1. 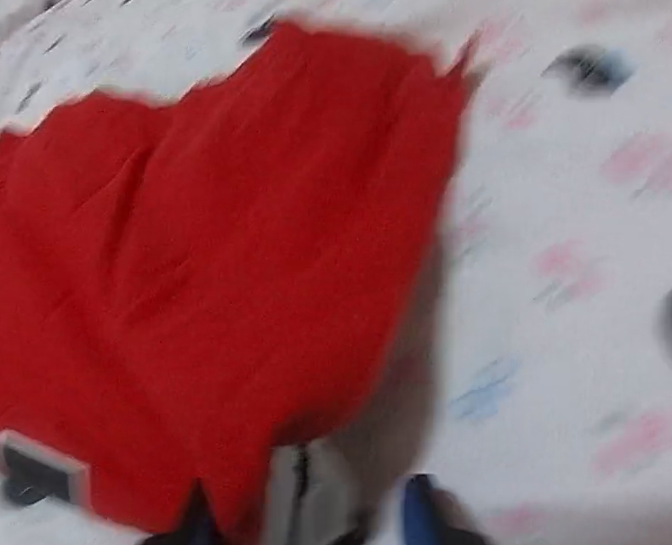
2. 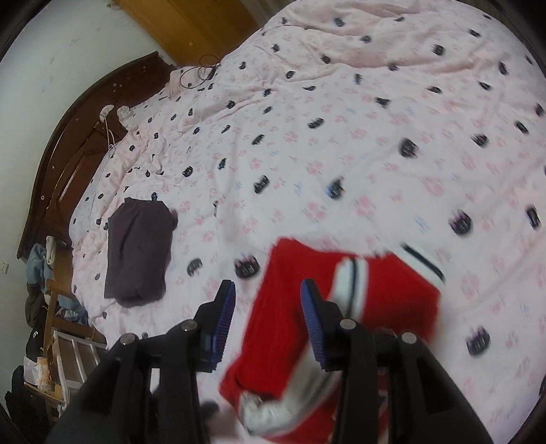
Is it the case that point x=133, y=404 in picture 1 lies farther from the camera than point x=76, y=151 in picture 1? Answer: no
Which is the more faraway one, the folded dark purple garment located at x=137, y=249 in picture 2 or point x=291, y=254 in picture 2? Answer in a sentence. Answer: The folded dark purple garment located at x=137, y=249 in picture 2 is further away.
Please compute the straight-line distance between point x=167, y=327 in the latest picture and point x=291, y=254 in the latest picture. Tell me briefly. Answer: Just about 240 mm.
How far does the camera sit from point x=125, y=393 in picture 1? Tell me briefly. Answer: Close to 153 mm.
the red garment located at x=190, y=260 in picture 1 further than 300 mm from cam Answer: no
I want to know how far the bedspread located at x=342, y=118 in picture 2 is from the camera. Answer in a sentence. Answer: The camera is 327 mm from the bedspread located at x=342, y=118 in picture 2.
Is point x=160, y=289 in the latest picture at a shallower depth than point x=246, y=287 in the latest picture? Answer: no
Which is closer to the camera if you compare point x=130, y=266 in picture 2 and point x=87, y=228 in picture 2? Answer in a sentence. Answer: I'd say point x=130, y=266 in picture 2.
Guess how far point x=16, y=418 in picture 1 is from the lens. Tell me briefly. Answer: Somewhere near 166 mm.
